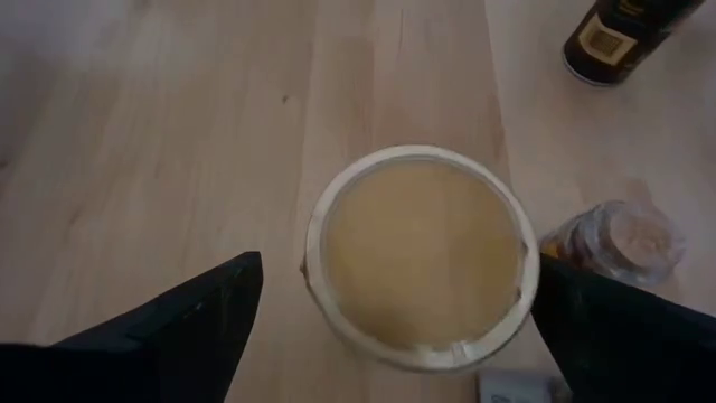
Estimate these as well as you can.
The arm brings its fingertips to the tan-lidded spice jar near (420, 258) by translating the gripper 0.004 m to the right, 0.013 m up and 0.017 m back.
